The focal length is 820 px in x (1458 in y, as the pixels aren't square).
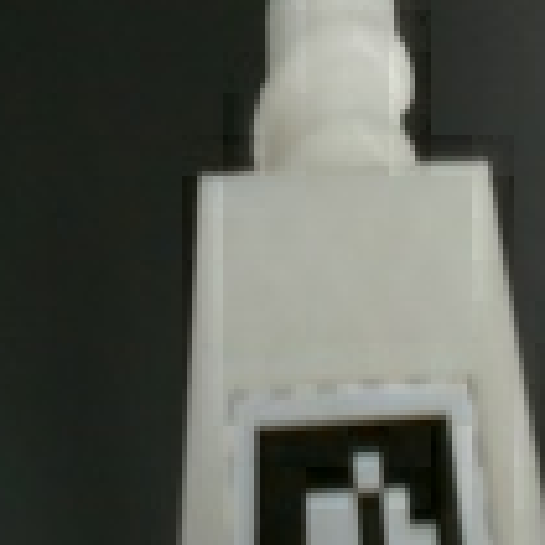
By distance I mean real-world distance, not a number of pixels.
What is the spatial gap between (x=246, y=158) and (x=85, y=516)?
0.066 metres

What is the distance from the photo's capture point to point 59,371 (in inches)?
8.36

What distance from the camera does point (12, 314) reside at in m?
0.212

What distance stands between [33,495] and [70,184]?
0.149 ft

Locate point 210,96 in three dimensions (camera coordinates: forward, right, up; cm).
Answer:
(21.6, -1.6, 2.6)

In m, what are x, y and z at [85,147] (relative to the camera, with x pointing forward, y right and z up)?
(0.214, -0.048, 0.018)

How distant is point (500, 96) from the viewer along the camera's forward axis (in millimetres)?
219

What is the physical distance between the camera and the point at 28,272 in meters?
0.213

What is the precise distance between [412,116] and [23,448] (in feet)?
0.366

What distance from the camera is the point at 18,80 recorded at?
0.214 meters

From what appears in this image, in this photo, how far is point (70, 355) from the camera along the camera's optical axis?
21.3 cm

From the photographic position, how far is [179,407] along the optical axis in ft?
0.699

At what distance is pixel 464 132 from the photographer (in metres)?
0.218

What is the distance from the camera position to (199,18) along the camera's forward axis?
21.6 centimetres

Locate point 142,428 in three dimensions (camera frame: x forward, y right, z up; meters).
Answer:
(0.213, -0.033, -0.022)

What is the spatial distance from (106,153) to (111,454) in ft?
0.143

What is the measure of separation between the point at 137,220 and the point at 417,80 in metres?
0.077
